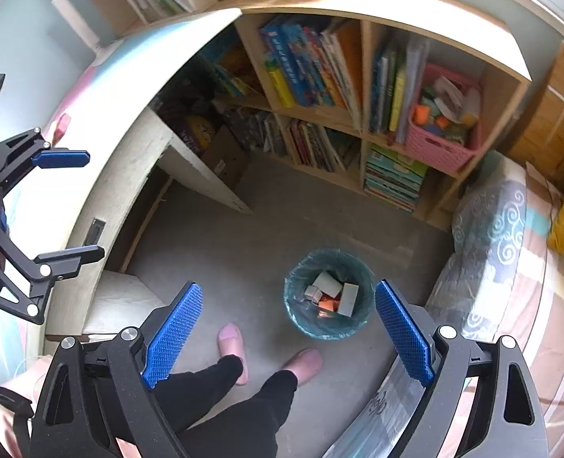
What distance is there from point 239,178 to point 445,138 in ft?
2.786

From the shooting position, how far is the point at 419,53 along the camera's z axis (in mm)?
295

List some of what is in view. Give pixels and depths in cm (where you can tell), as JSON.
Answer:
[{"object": "pink basket", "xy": [439, 147], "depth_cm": 44.4}, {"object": "bed", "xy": [522, 262]}, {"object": "wooden bookshelf", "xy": [364, 136], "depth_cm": 59.0}, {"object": "teal liner", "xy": [327, 255], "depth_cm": 64.9}, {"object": "pale desk", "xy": [135, 167], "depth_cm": 43.5}]

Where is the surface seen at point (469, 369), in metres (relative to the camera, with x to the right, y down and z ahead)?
(0.063, 0.049, 0.053)

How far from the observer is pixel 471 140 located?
1.351 feet

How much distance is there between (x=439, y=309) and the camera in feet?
1.729

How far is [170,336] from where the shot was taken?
78 mm

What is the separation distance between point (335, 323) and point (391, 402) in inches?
11.99

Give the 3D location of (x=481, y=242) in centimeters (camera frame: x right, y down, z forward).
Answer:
(47.7, 3.9, 43.4)

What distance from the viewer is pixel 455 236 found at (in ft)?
2.016

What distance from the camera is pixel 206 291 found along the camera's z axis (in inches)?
38.49

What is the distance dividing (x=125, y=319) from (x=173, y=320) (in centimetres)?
79.5

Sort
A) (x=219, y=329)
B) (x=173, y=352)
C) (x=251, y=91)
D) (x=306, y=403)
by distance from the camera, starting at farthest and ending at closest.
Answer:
1. (x=219, y=329)
2. (x=306, y=403)
3. (x=251, y=91)
4. (x=173, y=352)

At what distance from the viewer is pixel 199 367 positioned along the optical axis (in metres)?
0.887

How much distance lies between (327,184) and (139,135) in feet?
2.473

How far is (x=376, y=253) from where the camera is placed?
86.9cm

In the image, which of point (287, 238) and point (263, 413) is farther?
point (287, 238)

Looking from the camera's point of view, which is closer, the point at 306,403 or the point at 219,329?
the point at 306,403
